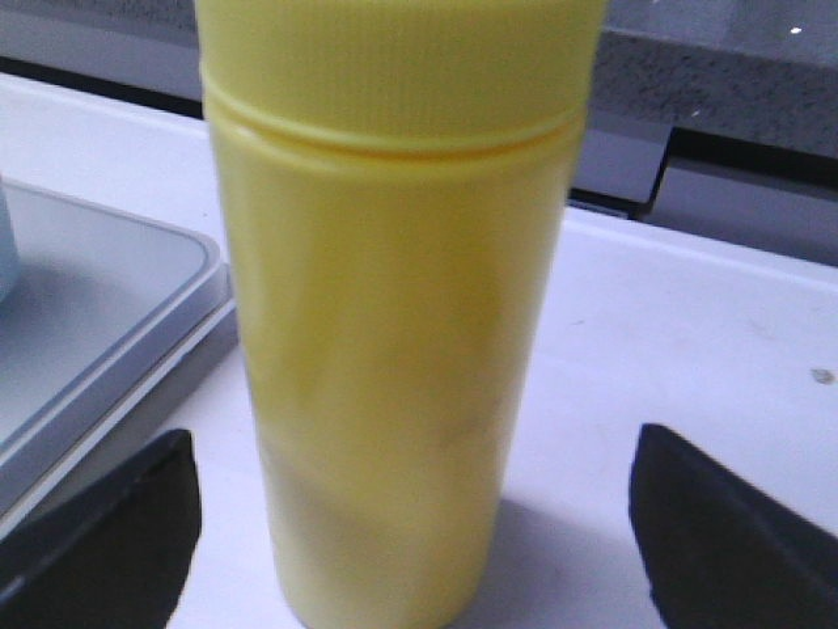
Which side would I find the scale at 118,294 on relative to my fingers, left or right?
left
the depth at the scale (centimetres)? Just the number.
22.9
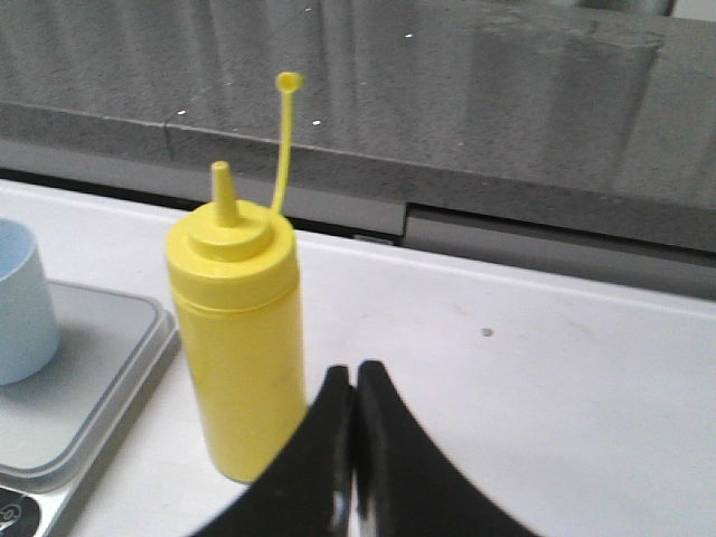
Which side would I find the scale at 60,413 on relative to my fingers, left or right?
left
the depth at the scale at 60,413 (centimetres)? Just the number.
32.8
